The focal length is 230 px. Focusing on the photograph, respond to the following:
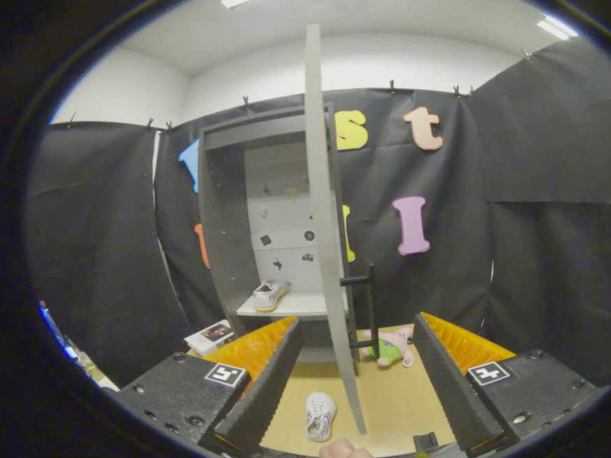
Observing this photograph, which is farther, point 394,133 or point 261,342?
point 394,133

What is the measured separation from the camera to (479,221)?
85.3 cm

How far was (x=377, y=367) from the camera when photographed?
25.04 inches

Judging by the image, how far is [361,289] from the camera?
1040 mm

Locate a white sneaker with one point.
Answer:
(321, 416)

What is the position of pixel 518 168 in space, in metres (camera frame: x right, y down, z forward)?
(0.892, -0.326, 0.626)

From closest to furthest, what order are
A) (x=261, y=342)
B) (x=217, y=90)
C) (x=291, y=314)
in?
(x=261, y=342), (x=291, y=314), (x=217, y=90)

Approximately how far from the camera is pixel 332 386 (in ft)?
1.90

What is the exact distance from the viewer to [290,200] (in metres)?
0.83

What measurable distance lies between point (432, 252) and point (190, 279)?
3.819 feet

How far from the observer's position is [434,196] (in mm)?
912

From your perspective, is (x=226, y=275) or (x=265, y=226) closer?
(x=226, y=275)

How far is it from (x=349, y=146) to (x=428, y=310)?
101.8 cm

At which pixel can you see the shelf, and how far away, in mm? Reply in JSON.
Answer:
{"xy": [290, 306], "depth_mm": 646}

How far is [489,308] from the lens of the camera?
2.687 feet

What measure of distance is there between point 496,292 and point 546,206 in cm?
56.9

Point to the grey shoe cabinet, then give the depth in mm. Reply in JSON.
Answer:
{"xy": [228, 220], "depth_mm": 690}

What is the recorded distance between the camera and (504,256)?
748 mm

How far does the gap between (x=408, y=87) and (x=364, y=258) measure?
1.07m

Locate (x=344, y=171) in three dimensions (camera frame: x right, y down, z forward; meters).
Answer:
(0.170, -0.304, 1.002)

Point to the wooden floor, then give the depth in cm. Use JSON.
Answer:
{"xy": [394, 402], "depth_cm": 44.1}
